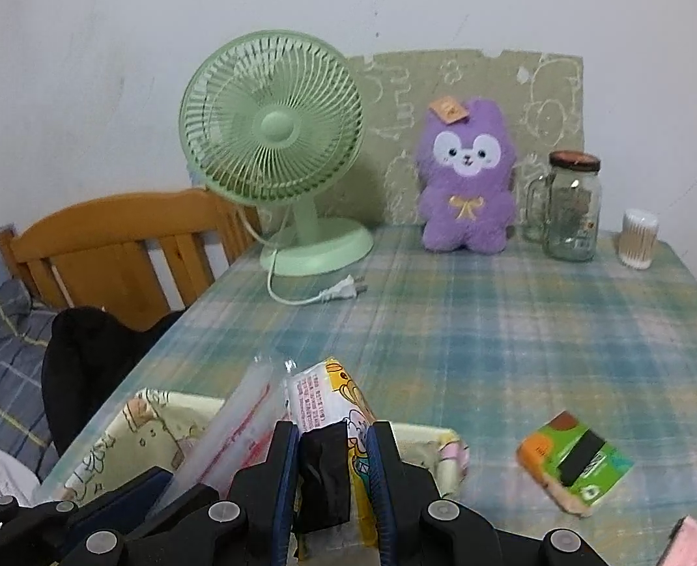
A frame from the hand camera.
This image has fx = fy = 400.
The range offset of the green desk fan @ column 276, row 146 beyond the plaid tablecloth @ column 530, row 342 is 59 mm.
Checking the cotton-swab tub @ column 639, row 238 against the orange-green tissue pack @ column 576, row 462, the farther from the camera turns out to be the cotton-swab tub.
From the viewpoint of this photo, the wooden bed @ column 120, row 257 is 818 mm away.
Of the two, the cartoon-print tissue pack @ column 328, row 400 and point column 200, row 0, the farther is point column 200, row 0.
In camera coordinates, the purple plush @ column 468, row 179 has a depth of 497 mm.
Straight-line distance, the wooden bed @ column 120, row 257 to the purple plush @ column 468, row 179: 753 mm.
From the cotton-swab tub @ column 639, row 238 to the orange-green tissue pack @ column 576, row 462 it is 377 mm.
